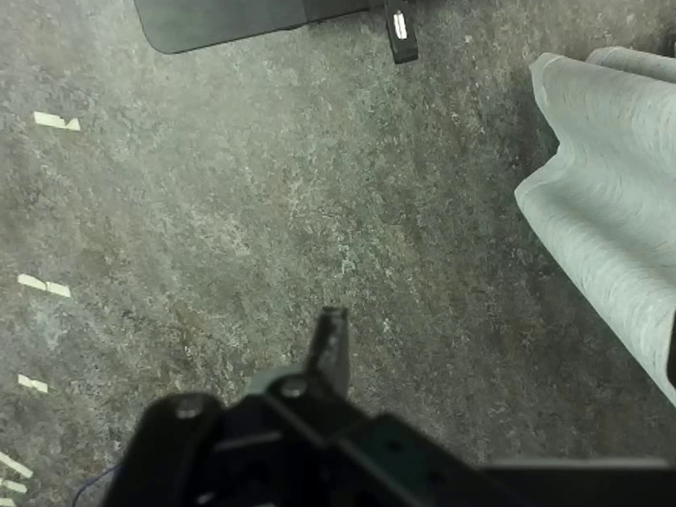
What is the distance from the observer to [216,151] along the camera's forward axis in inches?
57.84

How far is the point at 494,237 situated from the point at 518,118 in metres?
0.297

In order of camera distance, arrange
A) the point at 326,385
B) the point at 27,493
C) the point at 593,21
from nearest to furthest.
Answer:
the point at 326,385 < the point at 593,21 < the point at 27,493

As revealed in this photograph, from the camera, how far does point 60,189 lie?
1531mm

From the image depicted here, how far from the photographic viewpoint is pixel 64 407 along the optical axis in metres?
1.743

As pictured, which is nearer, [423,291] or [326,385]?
[326,385]

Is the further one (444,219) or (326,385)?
(444,219)

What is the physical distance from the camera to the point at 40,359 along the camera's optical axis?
1.696m

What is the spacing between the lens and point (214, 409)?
4.44 inches

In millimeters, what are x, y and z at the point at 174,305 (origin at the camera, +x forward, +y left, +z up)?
(1611, 426, -138)

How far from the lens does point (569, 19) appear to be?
51.41 inches

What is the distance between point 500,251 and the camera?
4.849 feet

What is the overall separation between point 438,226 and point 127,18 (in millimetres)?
864

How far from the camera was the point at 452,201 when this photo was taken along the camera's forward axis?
1.451 m

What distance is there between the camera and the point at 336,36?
136.8 centimetres

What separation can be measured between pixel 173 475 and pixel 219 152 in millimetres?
1426

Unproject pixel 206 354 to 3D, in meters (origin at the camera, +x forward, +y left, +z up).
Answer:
(1.650, 0.351, -0.273)

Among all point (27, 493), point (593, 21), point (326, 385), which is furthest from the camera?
point (27, 493)

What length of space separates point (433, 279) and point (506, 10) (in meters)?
0.664

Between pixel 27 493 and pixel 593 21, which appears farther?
pixel 27 493

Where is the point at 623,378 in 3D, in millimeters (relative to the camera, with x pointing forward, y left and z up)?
(1548, -770, -337)

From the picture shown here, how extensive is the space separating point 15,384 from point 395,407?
1.047 m

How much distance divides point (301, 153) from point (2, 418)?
115.3cm
